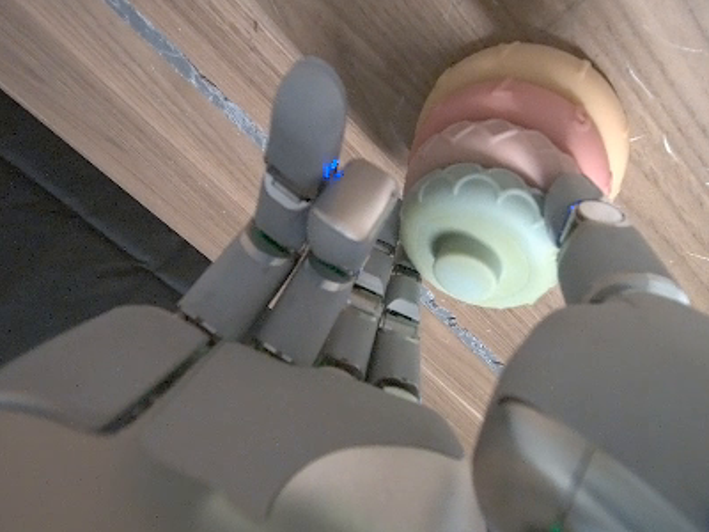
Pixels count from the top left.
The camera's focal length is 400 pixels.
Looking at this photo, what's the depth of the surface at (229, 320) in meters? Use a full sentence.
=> The depth of the surface at (229, 320) is 0.09 meters.
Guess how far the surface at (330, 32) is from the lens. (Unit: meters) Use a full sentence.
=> The surface at (330, 32) has a depth from the camera of 0.19 meters.
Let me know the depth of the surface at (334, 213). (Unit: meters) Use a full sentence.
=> The picture puts the surface at (334, 213) at a depth of 0.09 meters.
